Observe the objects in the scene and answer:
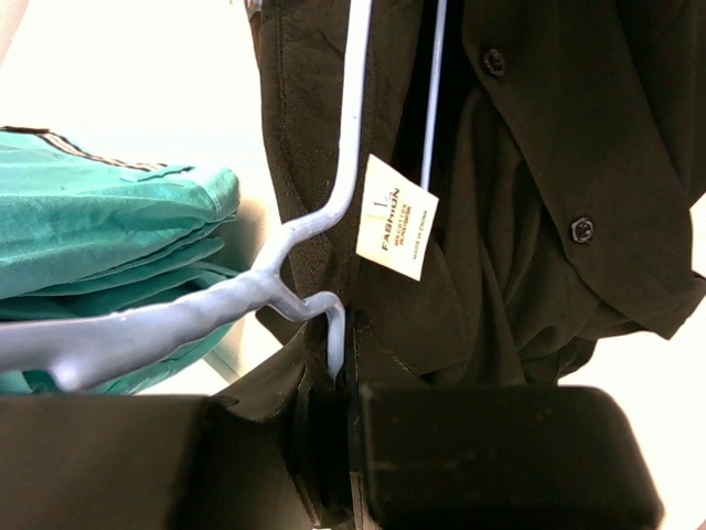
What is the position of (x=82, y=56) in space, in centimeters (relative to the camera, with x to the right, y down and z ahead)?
(-25.6, -20.0, 39.8)

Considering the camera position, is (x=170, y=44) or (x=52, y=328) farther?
(x=170, y=44)

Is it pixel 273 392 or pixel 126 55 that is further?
pixel 126 55

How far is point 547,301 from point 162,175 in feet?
0.771

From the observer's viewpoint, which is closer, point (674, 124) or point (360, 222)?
point (360, 222)

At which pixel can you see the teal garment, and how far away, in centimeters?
(100, 221), 18.3 centimeters

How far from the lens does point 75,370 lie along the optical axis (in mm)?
67

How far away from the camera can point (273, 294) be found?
9.7 centimetres

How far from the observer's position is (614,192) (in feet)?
0.641

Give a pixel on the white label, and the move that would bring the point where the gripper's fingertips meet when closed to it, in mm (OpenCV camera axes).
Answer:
(396, 216), offset (19, -33, -15)

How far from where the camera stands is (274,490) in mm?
62

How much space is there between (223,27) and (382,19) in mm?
275

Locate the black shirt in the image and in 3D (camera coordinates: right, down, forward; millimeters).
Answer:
(552, 145), at (84, -53, 182)

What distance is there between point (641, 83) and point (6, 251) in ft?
0.844

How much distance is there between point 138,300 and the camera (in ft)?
0.738

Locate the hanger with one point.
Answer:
(167, 325)

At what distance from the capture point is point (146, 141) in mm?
379

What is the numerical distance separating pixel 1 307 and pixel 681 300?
0.296 m

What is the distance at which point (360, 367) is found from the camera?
0.304 feet

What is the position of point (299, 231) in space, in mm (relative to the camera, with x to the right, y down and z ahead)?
(-14, -10, 107)

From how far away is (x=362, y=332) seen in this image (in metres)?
0.116
